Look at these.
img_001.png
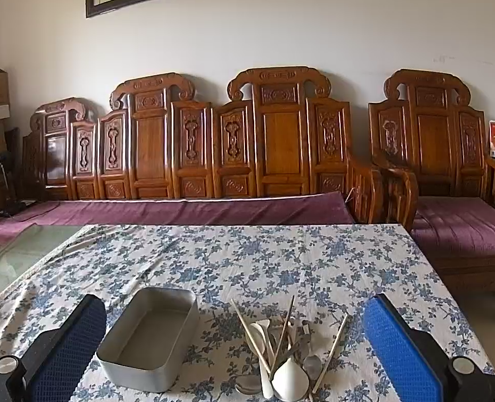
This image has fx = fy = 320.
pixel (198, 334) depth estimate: 530 mm
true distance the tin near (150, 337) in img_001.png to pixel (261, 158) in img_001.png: 1192 mm
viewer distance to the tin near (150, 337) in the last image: 518 mm
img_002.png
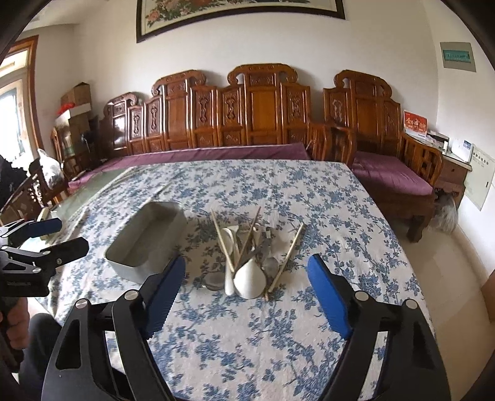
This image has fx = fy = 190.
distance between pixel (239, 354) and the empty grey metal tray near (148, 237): 340 mm
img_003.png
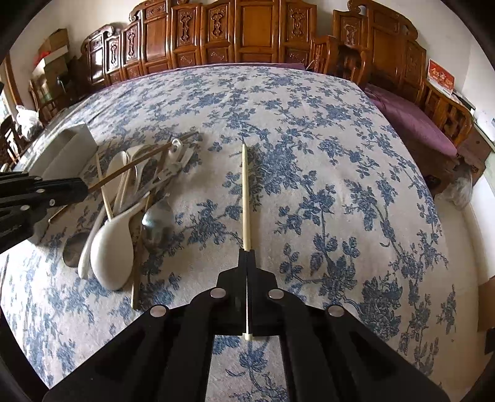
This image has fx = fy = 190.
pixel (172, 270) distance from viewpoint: 135 mm
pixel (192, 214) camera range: 164 mm
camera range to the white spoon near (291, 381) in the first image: 395 mm
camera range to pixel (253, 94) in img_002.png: 1240 mm
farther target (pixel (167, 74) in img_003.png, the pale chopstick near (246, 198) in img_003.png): pixel (167, 74) in img_003.png
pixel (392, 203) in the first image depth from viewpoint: 1153 mm
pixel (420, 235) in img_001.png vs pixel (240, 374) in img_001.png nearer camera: pixel (240, 374) in img_001.png
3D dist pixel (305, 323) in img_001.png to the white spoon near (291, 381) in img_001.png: 155 mm
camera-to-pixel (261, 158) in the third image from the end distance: 1588 mm
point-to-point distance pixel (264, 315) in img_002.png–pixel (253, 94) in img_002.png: 1408 mm
